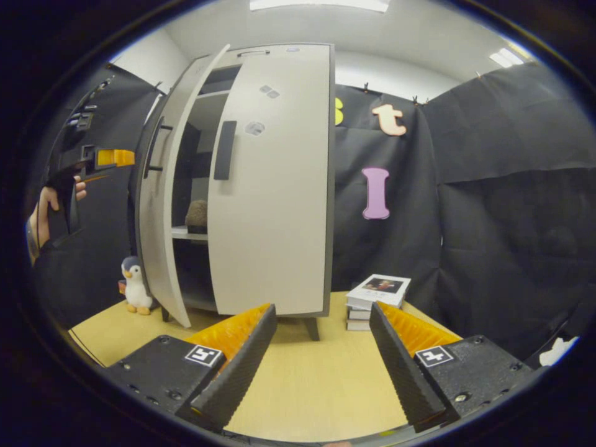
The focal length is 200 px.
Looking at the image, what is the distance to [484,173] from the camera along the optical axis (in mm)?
598

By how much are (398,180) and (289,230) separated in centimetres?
80.1

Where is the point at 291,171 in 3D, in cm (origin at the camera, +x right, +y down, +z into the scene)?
(-1.5, -12.3, 40.4)

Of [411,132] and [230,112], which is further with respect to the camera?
[411,132]

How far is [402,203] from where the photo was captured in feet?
3.086

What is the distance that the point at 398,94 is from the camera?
96.3 centimetres

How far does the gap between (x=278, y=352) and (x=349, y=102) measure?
1366 millimetres

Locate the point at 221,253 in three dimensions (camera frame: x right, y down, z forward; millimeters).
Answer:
(-158, 69, 385)

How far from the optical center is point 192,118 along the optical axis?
0.555 meters

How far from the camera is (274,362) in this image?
1.143 feet

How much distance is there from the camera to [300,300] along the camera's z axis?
41.3 cm

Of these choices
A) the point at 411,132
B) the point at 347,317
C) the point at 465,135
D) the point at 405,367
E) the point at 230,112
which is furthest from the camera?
the point at 411,132

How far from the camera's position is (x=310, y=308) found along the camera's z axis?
1.363 feet

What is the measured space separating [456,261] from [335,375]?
3.013 feet

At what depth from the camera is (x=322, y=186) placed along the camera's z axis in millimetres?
421

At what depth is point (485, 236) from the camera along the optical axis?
619mm

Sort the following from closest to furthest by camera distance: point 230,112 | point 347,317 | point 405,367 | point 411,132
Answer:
1. point 405,367
2. point 230,112
3. point 347,317
4. point 411,132

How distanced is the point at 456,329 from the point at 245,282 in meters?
1.138

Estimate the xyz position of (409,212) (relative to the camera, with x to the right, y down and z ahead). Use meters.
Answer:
(0.589, -0.069, 0.937)

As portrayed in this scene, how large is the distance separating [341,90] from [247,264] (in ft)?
4.069

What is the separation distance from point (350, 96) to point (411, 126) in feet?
1.410

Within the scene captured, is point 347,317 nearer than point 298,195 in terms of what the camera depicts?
No

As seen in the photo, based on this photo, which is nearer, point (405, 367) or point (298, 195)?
point (405, 367)
